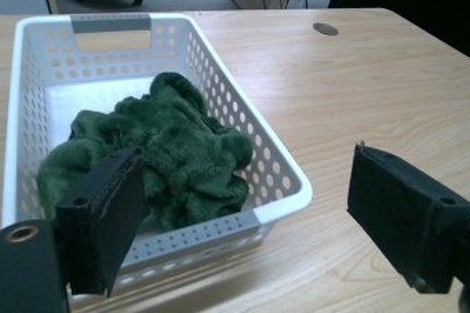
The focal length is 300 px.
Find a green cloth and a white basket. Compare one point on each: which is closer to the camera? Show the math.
Green cloth: at (195, 150), depth ≈ 19.4 cm
White basket: at (69, 80), depth ≈ 32.9 cm
Compare the depths: 19.4 < 32.9
Answer: green cloth
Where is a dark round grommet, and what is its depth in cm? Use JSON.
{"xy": [323, 28], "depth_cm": 55.6}
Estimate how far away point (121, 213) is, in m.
0.079
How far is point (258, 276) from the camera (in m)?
0.221
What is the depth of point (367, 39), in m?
0.549
